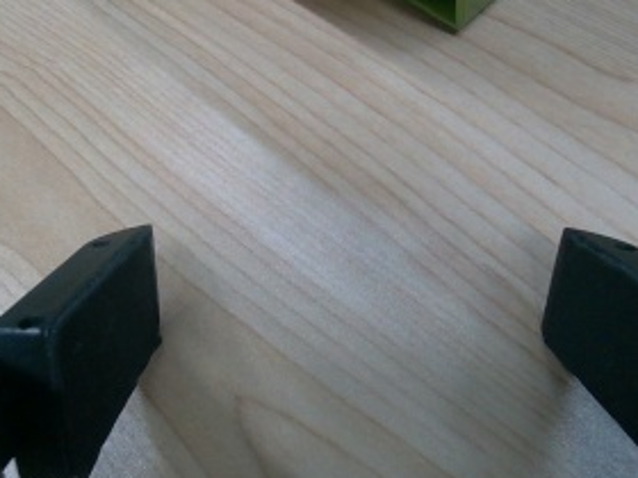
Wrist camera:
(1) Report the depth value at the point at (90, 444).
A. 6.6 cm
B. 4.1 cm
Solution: A. 6.6 cm
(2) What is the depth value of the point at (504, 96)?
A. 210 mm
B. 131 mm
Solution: B. 131 mm
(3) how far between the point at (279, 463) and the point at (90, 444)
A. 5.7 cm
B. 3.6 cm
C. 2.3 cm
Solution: B. 3.6 cm
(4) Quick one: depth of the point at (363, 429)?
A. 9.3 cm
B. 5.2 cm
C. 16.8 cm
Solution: A. 9.3 cm
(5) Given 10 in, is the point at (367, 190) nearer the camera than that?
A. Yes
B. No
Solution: A. Yes
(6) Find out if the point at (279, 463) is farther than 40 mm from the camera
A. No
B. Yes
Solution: B. Yes
